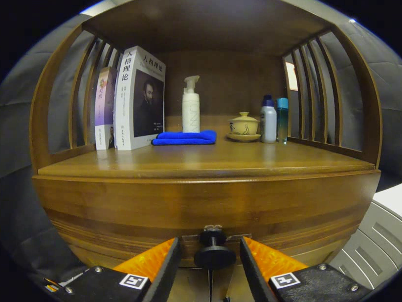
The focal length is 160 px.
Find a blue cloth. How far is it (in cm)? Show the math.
Position in the image: (184, 137)
Edges: (155, 138), (216, 137)
Size in the image = √((216 − 155)² + (138 − 137)²) = 61 px
Real size ≈ 15.1 cm
Distance from the camera = focal length × real size ÷ size in the image = 160 × 15.1 ÷ 61 = 39.6 cm
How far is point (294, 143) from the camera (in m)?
0.415
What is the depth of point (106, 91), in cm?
27.8
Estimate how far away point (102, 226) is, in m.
0.144
